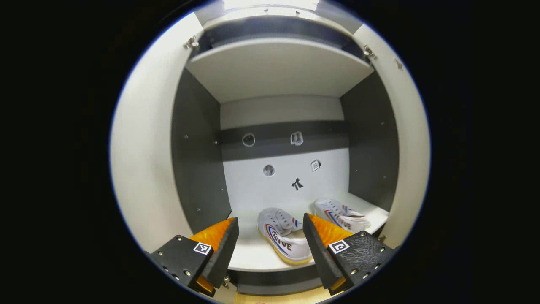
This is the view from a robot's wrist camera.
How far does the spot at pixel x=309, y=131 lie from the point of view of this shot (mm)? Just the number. 416
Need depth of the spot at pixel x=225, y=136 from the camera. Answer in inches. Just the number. 15.4
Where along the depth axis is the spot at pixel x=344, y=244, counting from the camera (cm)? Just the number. 6.1
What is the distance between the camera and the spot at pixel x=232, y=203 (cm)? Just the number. 41.2
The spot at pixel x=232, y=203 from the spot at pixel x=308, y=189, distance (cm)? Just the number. 26.2
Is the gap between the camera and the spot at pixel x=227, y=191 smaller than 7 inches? No.
